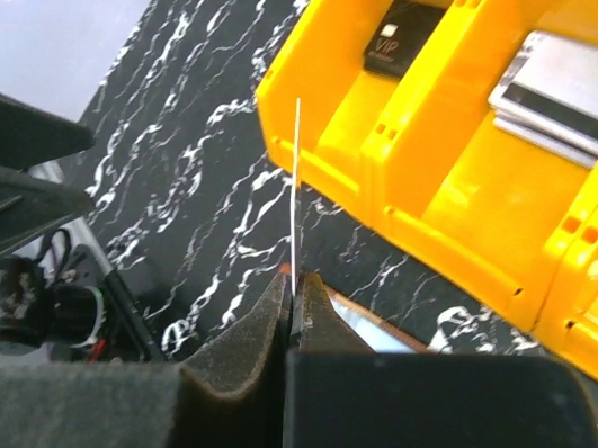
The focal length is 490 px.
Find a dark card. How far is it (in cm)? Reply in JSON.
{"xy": [410, 20], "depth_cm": 37.8}
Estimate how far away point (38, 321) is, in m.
0.442
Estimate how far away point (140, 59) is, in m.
0.620
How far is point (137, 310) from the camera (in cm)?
50.0
